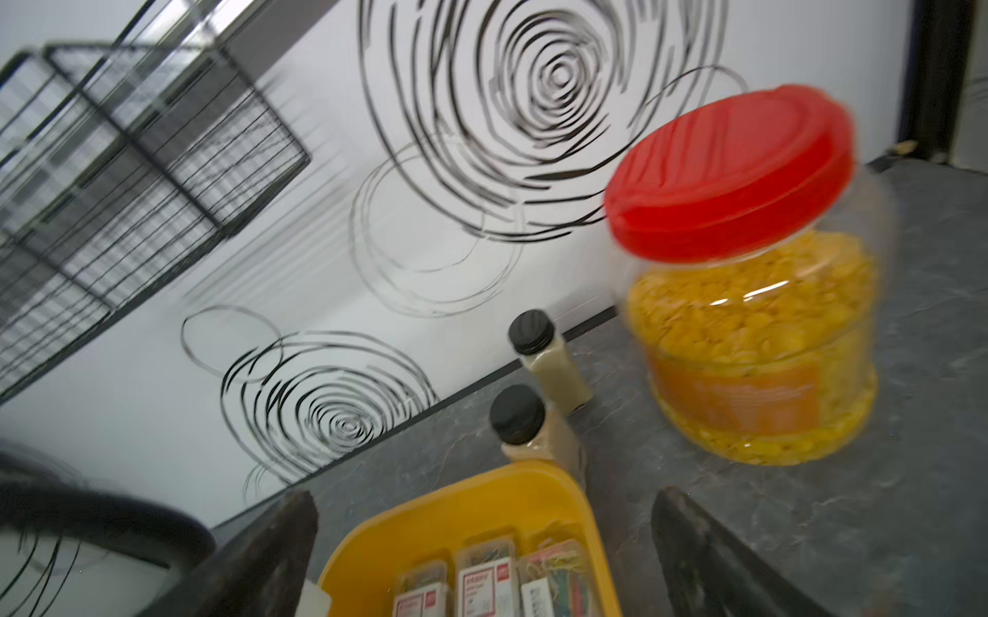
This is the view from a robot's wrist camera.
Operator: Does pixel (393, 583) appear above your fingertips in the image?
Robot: No.
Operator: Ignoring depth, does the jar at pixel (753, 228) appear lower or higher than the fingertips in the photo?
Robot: In the photo, the jar at pixel (753, 228) appears higher than the fingertips.
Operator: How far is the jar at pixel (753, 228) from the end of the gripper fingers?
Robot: The gap between the jaw tips and the jar at pixel (753, 228) is about 5.9 inches.
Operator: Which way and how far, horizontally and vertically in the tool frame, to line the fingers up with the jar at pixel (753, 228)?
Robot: The in-plane displacement from the gripper axis to the jar at pixel (753, 228) amounts to 4.5 inches to the right and 2.0 inches up.
